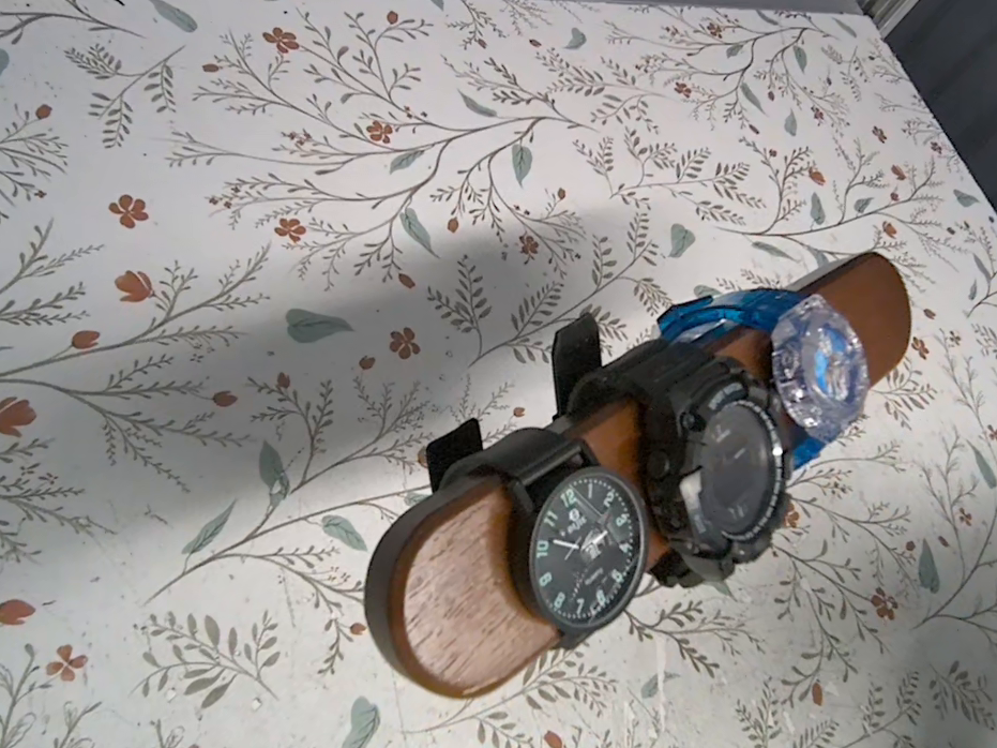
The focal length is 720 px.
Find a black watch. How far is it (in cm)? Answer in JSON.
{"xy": [577, 529], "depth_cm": 18.1}
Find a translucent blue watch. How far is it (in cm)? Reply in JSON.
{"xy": [820, 355], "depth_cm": 22.9}
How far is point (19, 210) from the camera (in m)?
0.322
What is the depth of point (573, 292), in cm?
42.8
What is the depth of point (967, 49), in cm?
72.0
